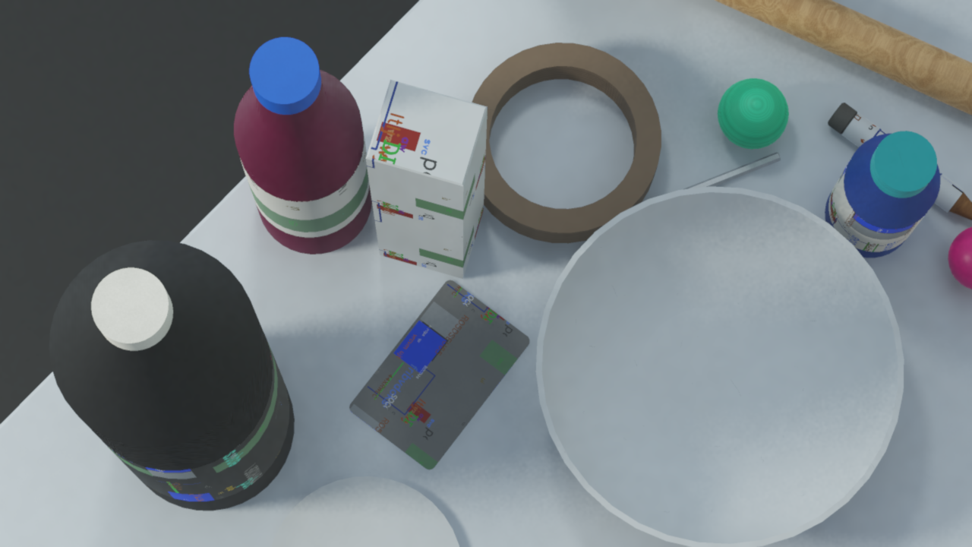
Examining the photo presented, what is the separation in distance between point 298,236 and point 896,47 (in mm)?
325

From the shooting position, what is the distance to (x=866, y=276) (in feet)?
4.115

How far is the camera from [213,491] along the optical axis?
120.5cm

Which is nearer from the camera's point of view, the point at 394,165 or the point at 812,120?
the point at 394,165

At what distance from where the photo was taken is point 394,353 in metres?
1.290

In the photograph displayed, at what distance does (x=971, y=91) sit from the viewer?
4.257 feet

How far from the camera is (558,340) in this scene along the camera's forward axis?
1258 millimetres

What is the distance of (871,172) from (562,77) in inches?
7.44

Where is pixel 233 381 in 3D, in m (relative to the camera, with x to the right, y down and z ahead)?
(-0.105, 0.045, 1.042)

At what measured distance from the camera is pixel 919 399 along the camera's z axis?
1288mm

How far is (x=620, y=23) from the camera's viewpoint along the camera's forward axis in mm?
1329

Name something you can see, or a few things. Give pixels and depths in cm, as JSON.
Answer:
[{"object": "ball", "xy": [752, 113], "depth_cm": 128.2}, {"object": "bottle", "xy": [303, 150], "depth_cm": 113.9}]

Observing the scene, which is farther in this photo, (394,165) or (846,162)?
(846,162)

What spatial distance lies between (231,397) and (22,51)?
97.6 cm

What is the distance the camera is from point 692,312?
129.2cm

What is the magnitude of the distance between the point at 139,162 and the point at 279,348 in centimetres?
68.3

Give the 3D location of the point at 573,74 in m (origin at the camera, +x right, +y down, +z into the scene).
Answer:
(0.046, -0.104, 1.312)

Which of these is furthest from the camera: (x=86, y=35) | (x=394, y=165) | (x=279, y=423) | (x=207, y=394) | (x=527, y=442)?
(x=86, y=35)
